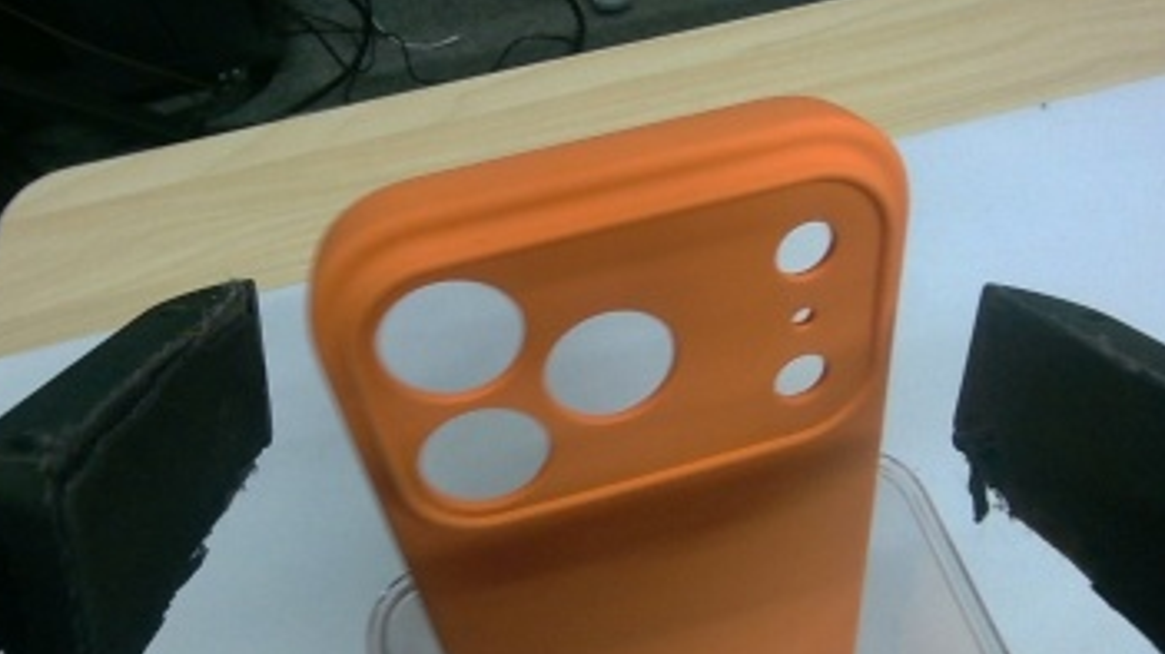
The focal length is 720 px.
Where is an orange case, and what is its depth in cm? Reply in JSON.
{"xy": [672, 549], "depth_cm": 10.6}
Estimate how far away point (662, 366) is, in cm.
21.9
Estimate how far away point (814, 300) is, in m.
0.090
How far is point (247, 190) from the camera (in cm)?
28.9
